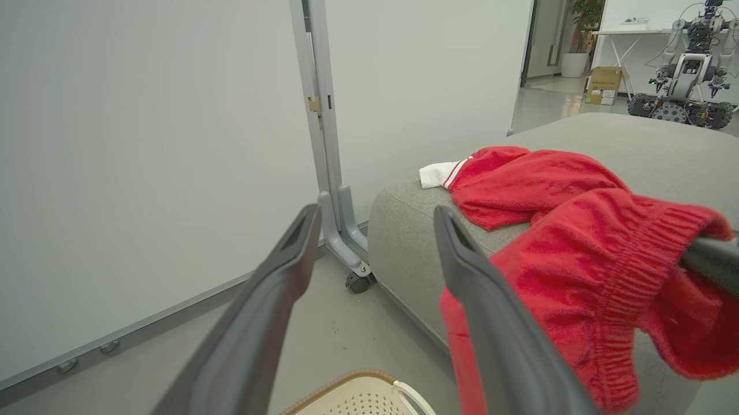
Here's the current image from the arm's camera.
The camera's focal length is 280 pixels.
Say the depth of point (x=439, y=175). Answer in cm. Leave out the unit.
55.0
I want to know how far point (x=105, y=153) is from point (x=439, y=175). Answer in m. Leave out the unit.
0.624
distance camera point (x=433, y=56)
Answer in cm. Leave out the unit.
89.6
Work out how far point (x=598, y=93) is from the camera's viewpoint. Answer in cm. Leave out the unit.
283.3
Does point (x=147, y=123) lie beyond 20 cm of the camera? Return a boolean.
True
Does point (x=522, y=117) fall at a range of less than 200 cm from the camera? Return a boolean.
False
